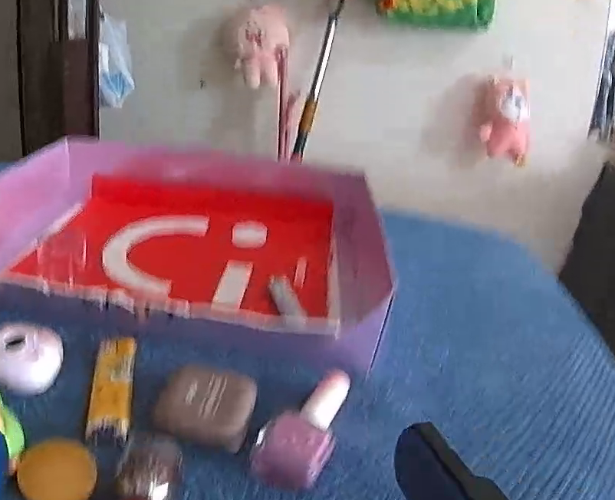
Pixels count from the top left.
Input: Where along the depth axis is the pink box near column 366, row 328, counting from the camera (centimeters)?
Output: approx. 26.8 centimeters
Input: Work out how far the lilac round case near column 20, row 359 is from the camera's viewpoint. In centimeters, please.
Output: approx. 21.5 centimeters
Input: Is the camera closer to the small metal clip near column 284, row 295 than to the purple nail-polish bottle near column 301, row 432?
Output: no
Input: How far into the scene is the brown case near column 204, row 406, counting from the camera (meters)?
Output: approx. 0.221 meters
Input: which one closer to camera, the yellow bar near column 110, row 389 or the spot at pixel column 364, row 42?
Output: the yellow bar near column 110, row 389
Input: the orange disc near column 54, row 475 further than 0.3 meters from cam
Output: no
